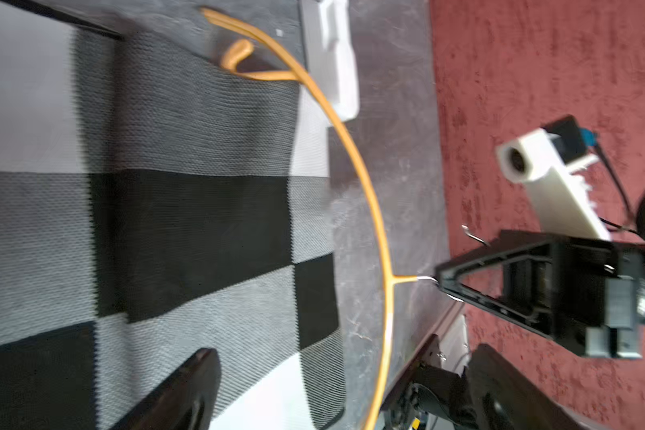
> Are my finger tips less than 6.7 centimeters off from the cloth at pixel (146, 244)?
No.
